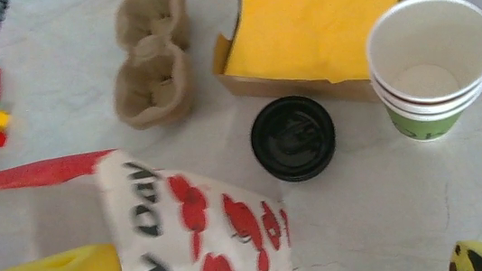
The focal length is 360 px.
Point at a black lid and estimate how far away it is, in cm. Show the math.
Pixel: (293, 138)
Opposite edges: (292, 96), (292, 182)
Size in the image = 182 - 96 = 86 px
Actual size ≈ 9.3 cm
Depth = focal length × actual size / size in the image = 360 × 9.3 / 86 = 38.9 cm
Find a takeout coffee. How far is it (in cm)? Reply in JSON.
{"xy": [431, 72], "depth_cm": 33.7}
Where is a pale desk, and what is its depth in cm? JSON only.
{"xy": [400, 208], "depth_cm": 36.1}
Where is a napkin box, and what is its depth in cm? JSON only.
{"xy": [310, 0], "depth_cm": 43.4}
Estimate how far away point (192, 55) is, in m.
0.52
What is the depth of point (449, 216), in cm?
34.4
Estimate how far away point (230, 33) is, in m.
0.51
